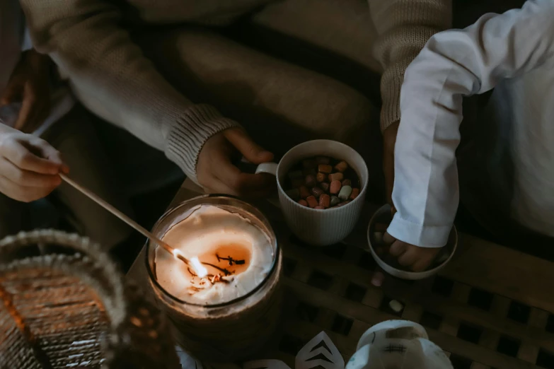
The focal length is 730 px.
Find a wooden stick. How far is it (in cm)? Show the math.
Pixel: (124, 218)
Edges: (59, 174), (188, 262)
Size in the image = sqrt((188 - 59)**2 + (262 - 174)**2) = 156 px
Physical size ~ 14.1 cm
Depth = focal length * physical size / size in the image = 730 * 14.1 / 156 = 66.0 cm
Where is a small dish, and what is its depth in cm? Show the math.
Pixel: (398, 272)
Edges: (367, 231), (445, 265)
Size in the image = sqrt((445 - 367)**2 + (265 - 231)**2) = 85 px
Physical size ~ 9.0 cm
Depth = focal length * physical size / size in the image = 730 * 9.0 / 85 = 77.3 cm
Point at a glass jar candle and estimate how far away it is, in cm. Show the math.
Pixel: (219, 278)
Edges: (204, 195), (232, 360)
Size in the image = sqrt((232 - 204)**2 + (360 - 195)**2) = 167 px
Physical size ~ 15.4 cm
Depth = focal length * physical size / size in the image = 730 * 15.4 / 167 = 67.3 cm
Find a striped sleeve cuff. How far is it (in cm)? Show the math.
Pixel: (194, 136)
Edges: (175, 162), (214, 108)
Size in the image = sqrt((214 - 175)**2 + (162 - 108)**2) = 67 px
Physical size ~ 7.8 cm
Depth = focal length * physical size / size in the image = 730 * 7.8 / 67 = 85.0 cm
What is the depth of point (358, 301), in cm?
74.0
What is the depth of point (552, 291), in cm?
73.5
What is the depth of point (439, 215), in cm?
74.7
